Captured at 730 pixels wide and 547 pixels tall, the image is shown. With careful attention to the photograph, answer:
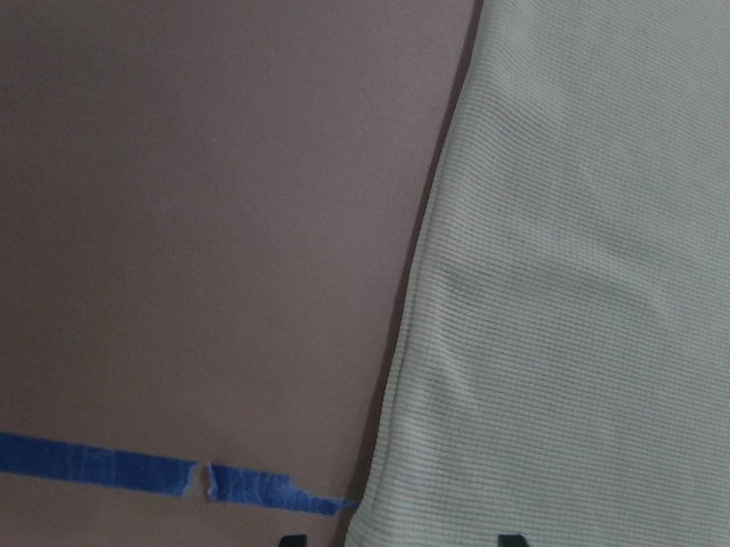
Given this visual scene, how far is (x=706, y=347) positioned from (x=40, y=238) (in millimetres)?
242

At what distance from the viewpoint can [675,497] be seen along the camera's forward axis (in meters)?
0.202

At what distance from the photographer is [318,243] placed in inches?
6.78

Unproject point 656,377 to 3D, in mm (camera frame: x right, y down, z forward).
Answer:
(113, 39, 205)

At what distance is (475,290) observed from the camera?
0.614 feet

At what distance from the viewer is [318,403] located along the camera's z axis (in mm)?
167

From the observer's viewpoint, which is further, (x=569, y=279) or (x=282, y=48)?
(x=569, y=279)

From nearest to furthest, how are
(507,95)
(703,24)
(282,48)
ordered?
(282,48) < (507,95) < (703,24)

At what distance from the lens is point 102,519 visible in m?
0.147

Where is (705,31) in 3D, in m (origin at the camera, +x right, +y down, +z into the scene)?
(0.147, -0.106, 0.227)

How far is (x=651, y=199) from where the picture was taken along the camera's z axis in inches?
8.37

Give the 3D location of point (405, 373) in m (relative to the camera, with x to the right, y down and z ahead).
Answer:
(0.013, 0.032, 0.175)

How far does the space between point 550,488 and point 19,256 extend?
18.4 centimetres

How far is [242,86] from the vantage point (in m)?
0.170

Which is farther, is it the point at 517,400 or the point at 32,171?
the point at 517,400

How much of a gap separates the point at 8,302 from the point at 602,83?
22.1 centimetres

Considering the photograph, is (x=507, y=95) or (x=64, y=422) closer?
(x=64, y=422)

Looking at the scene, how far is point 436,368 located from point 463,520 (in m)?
0.051

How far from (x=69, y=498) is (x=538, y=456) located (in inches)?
5.84

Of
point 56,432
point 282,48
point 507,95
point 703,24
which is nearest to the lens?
point 56,432

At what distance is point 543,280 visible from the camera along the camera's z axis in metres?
0.195

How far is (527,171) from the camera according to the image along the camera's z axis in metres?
0.198

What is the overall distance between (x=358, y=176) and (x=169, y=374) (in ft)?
0.284
